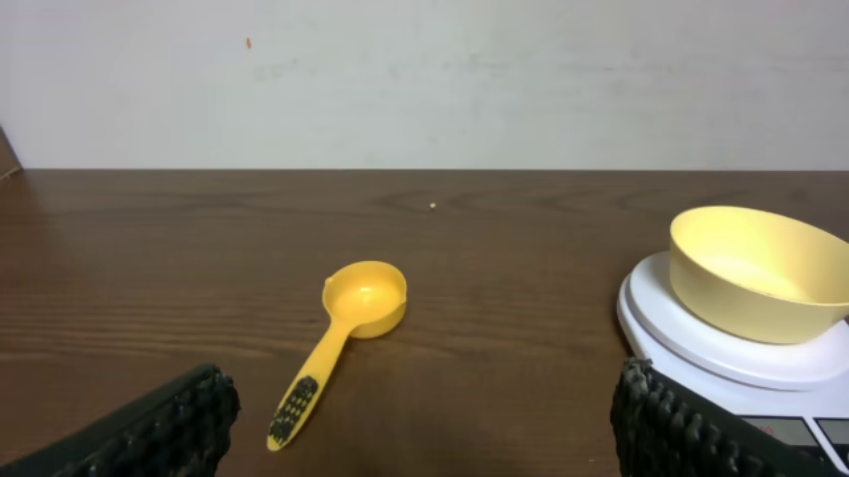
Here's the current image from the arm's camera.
[request] Which thirds line would the pale yellow bowl seen at x=759, y=265 have to cross the centre of the frame to reach: left or right?
A) left
B) right
[reply] A
[request] Should the gripper head left in the camera's view if it wants to get sideways closer to the yellow scoop seen at x=364, y=297?
A) yes
B) no
[reply] A
